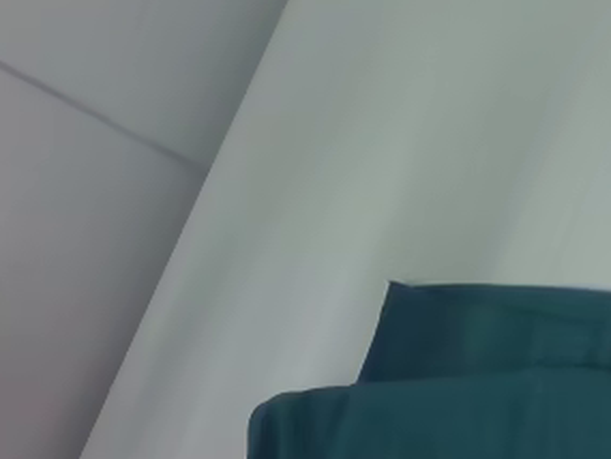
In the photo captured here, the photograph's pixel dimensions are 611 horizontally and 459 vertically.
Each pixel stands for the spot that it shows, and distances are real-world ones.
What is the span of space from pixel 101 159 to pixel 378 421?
1.957ft

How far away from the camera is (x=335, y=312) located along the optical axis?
0.69 m

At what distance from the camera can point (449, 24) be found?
0.72 meters

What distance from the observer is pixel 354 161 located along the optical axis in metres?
0.76

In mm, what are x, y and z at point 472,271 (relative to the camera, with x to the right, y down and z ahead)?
(74, 19, 574)

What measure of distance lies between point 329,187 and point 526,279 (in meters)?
0.27

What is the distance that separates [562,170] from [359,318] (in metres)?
0.16

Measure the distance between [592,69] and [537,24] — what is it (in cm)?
7.1

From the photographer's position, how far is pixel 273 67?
1002 mm

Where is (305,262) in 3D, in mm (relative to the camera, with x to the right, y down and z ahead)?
(0, 20, 765)

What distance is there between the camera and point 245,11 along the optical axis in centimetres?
112.3

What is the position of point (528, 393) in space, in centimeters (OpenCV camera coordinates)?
(8.4, 6.2, 48.6)

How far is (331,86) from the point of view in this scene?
2.820 ft

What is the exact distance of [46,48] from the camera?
1.08m

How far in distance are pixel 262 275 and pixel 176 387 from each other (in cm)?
11.5

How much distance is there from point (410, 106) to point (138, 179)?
454mm

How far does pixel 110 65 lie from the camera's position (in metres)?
1.10

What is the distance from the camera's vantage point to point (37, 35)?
107.7 cm

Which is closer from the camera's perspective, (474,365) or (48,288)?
(474,365)

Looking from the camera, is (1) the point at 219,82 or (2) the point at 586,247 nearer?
(2) the point at 586,247

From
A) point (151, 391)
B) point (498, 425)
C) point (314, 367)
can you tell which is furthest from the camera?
point (151, 391)

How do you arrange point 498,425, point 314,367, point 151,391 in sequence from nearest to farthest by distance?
point 498,425
point 314,367
point 151,391

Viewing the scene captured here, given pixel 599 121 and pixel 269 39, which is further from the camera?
pixel 269 39
